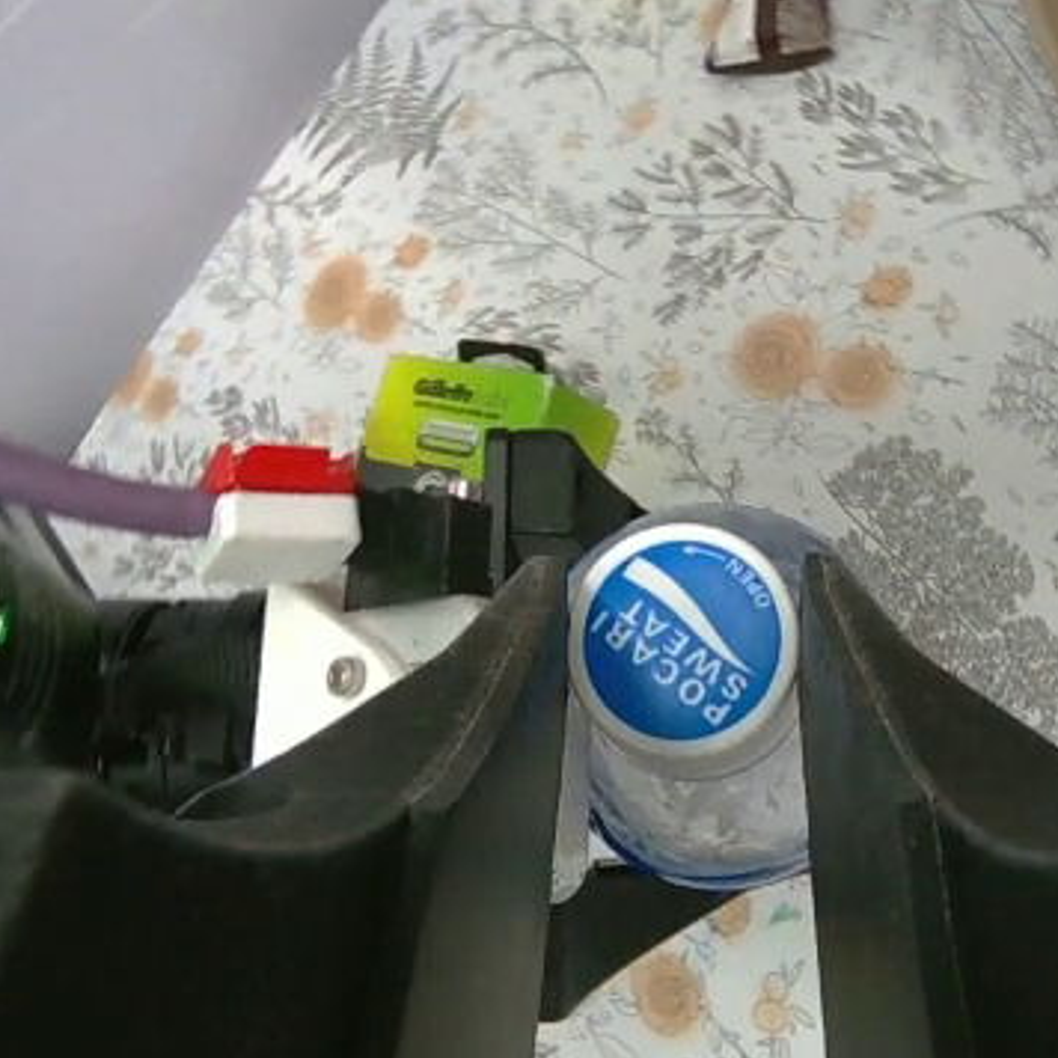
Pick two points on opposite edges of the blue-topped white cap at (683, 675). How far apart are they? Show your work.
Physical span ≈ 3.0 cm
Opposite edges: (683, 524), (683, 777)
Span in pixels = 777 - 524 = 253 px
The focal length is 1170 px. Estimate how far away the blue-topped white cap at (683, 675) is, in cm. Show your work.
Depth = focal length * physical span / span in pixels = 1170 * 3.0 / 253 = 13.9 cm
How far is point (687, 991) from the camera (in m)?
0.435
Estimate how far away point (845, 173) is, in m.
0.509
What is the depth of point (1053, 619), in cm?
41.2
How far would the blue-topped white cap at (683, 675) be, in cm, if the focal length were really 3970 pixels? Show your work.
Depth = focal length * physical span / span in pixels = 3970 * 3.0 / 253 = 47.1 cm
